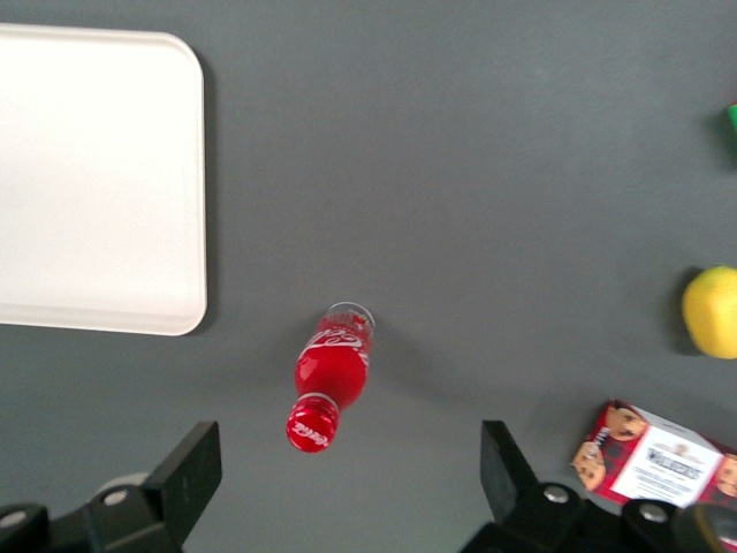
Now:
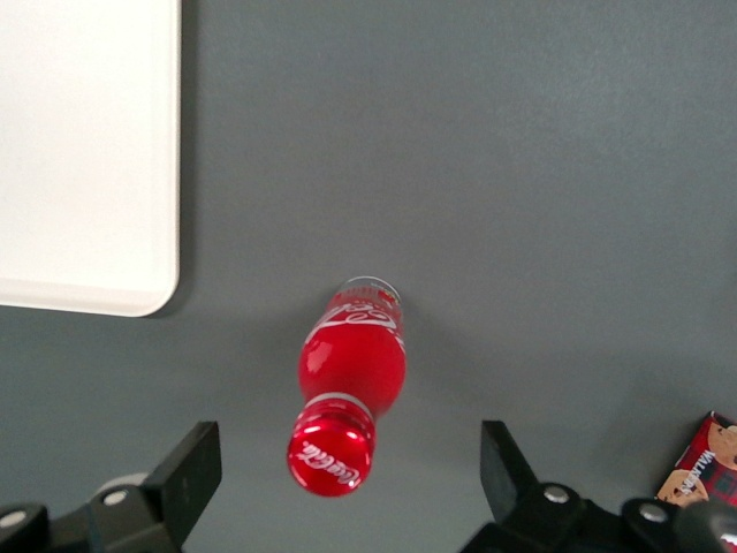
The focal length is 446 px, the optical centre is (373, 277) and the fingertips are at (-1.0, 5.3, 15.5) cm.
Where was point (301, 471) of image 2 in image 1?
[293, 437]
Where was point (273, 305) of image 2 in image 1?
[277, 324]
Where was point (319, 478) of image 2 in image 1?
[304, 441]
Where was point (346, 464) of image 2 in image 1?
[319, 434]
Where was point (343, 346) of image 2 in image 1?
[323, 361]
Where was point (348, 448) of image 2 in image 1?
[321, 425]
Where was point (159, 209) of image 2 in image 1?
[191, 254]
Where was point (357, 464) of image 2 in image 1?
[326, 434]
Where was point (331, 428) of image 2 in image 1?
[311, 413]
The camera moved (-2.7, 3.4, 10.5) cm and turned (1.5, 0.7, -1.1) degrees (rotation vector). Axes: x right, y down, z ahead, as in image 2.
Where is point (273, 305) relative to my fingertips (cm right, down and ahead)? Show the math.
Match in image 1: (277, 324)
Lens distortion: small
Without the rotation = (277, 324) rotated by (-1.5, -0.7, 1.1) degrees = (270, 334)
Disparity in y = 334 - 305 = 29 px
Pixels from centre = 334 - 277 = 57 px
Depth = (focal length * move down - pixels from centre * move ahead) / disparity = (446 * 3.4 - 57 * 10.5) / 29 = (1516.4 - 598.5) / 29 = 917.9 / 29 = 31.7 cm
Right of the camera = (x - centre x) * depth / focal length = (273 - 373) * 31.7 / 446 = -7.1 cm
Down from the camera = (y - centre y) * depth / focal length = (305 - 277) * 31.7 / 446 = 2.0 cm
From the fingertips = (right, down, depth) - fingertips = (-7.1, 2.0, 31.7) - (-1.0, 5.3, 15.5) = (-6.1, -3.3, 16.2) cm
Between the fingers? no
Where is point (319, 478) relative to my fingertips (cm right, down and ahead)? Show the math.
Match in image 1: (304, 441)
Lens distortion: small
Without the rotation = (304, 441) rotated by (-1.5, -0.7, 1.1) degrees = (294, 453)
Disparity in x = 294 - 319 = -25 px
Pixels from centre = 294 - 373 = -79 px
Depth = (focal length * move right - pixels from centre * move ahead) / disparity = (446 * (-2.7) - (-79) * 10.5) / (-25) = (-1204.2 - (-829.5)) / (-25) = -374.7 / (-25) = 15.0 cm
Right of the camera = (x - centre x) * depth / focal length = (319 - 373) * 15.0 / 446 = -1.8 cm
Down from the camera = (y - centre y) * depth / focal length = (478 - 277) * 15.0 / 446 = 6.8 cm
From the fingertips = (right, down, depth) - fingertips = (-1.8, 6.8, 15.0) - (-1.0, 5.3, 15.5) = (-0.8, 1.5, -0.5) cm
Between the fingers? maybe
